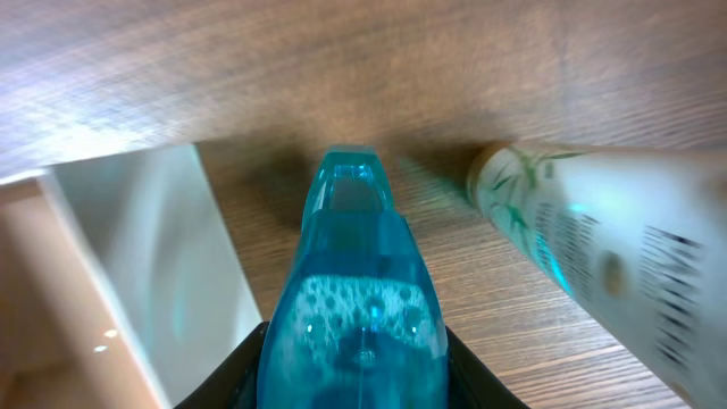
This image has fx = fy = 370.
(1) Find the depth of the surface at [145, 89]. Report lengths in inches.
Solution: 8.3 in
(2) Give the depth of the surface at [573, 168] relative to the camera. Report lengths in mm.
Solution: 119 mm
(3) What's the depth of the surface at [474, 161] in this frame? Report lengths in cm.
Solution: 21.3 cm
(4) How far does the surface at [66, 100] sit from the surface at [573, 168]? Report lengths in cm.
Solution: 26.2 cm
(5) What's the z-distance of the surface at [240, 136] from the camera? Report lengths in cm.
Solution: 21.6 cm
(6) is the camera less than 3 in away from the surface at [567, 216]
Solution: no
